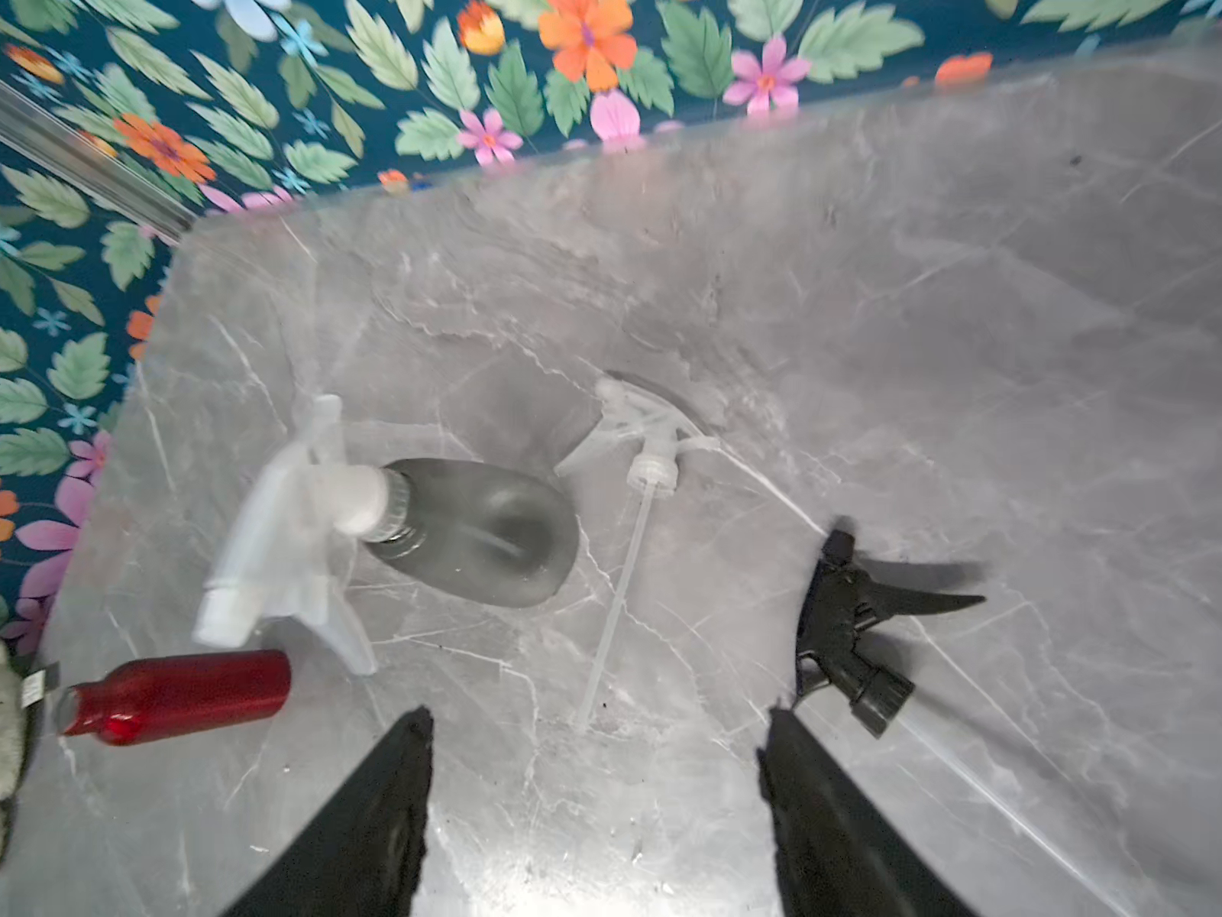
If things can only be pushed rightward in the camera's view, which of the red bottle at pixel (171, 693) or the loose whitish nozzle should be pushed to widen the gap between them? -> the loose whitish nozzle
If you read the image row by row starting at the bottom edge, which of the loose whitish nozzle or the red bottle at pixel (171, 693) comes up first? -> the red bottle
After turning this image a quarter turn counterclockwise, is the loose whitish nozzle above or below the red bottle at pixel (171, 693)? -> above
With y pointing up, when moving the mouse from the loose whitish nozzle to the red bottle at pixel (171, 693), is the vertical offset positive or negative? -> negative
